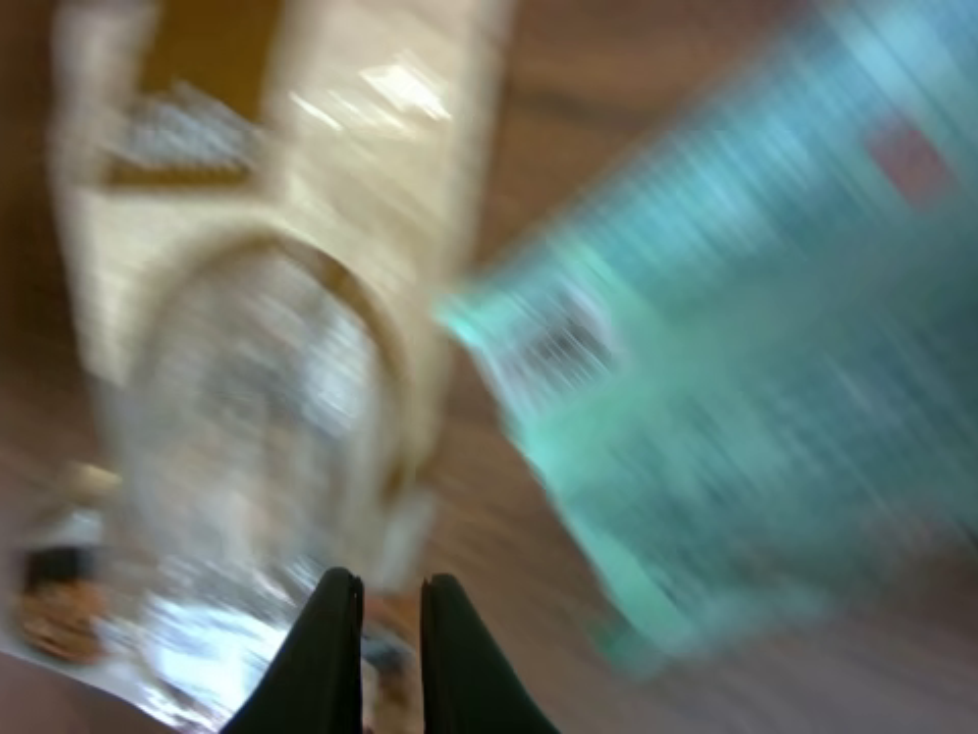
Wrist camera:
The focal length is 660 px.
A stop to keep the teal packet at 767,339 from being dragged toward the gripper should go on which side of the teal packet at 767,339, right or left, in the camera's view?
Left.

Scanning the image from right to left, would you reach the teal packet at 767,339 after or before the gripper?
Before.

